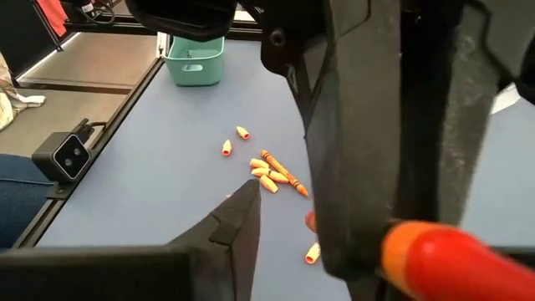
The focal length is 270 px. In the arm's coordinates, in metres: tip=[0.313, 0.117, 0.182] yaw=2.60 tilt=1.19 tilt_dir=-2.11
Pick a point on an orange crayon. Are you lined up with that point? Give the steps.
Orange crayon: pixel (268, 157)
Spot straight below the gripper: (293, 195)
Error right in the picture ≈ -0.009 m
Error up in the picture ≈ 0.200 m
Picture right, in the arm's axes = (cos(yaw), sin(yaw)) = (cos(2.60), sin(2.60)) = (-0.857, 0.516)
Picture up, in the arm's axes = (-sin(yaw), cos(yaw)) = (-0.516, -0.857)
Move = error right × picture right + error up × picture up = -0.009 × (-0.857, 0.516) + 0.200 × (-0.516, -0.857) = (-0.095, -0.176) m
Goal = tip + move = (0.313, 0.117) + (-0.095, -0.176) = (0.218, -0.059) m
Length of the move = √((-0.095)² + (-0.176)²) = 0.200 m
Lined up (within 0.02 m)? 0.200 ≥ 0.02, so no
